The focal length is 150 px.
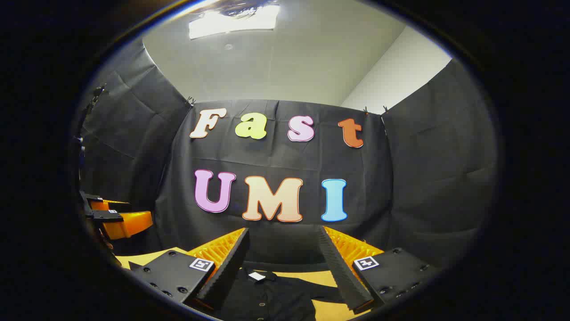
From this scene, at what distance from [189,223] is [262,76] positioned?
2.599 metres

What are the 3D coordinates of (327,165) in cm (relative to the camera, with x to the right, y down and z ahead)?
(30.9, -6.9, 93.5)

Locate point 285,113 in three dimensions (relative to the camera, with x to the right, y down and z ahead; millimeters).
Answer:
(33, -563, 1099)

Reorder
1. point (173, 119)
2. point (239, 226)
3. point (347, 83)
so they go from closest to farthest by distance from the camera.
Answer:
point (239, 226) < point (173, 119) < point (347, 83)

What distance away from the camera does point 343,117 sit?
3.574 feet

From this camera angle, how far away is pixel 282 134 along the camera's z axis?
1019mm

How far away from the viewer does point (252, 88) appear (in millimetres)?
2290

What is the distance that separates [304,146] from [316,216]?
1.724 ft

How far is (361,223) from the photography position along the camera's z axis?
79.8cm

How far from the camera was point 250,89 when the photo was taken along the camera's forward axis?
232.6 centimetres

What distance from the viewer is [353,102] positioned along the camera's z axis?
7.116 feet

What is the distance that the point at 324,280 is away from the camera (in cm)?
50.5

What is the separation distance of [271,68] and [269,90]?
568mm

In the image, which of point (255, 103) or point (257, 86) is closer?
point (255, 103)

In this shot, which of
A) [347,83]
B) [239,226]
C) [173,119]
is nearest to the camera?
[239,226]

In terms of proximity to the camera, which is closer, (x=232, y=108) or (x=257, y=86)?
(x=232, y=108)

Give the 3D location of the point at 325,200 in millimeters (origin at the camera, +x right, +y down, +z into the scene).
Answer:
(269, 179, 855)

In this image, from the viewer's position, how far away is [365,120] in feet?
3.569

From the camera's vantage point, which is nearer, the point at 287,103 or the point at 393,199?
the point at 393,199

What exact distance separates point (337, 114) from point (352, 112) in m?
0.178

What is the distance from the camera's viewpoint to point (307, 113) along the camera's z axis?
3.618ft

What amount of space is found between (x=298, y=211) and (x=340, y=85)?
273.1cm

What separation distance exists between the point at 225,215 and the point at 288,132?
0.771m
